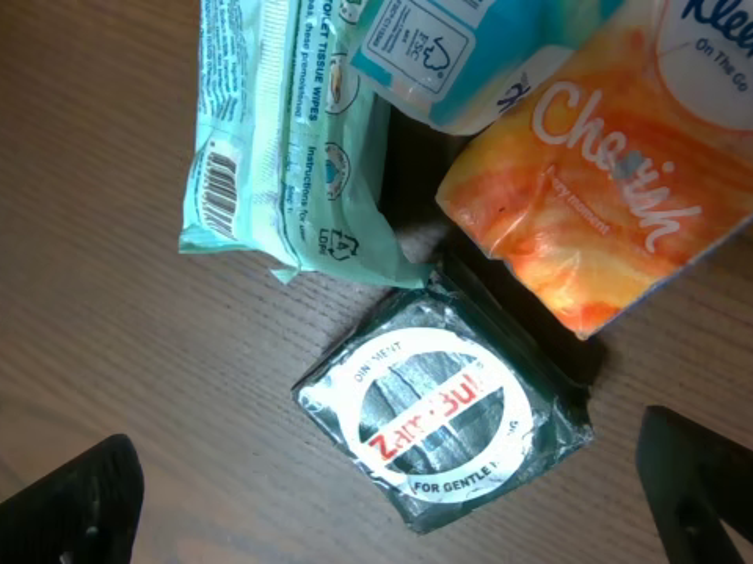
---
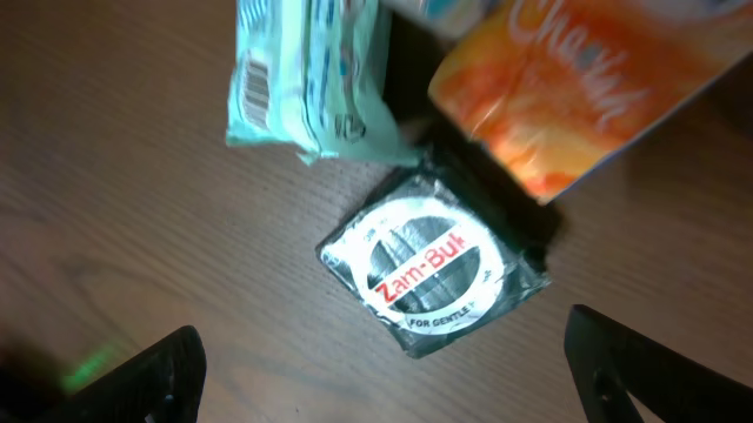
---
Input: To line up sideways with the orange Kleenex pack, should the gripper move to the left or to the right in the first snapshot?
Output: right
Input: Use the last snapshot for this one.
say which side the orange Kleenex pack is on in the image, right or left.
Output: right
